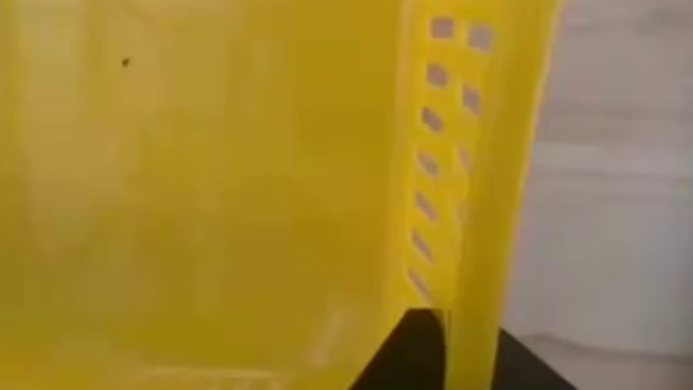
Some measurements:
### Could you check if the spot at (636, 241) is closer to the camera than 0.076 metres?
nope

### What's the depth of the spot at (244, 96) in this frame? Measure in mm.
127

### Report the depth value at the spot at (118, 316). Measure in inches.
5.5

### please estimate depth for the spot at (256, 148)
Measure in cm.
13.0

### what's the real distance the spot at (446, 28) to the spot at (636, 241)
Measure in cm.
6.0

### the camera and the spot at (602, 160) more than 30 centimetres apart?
nope

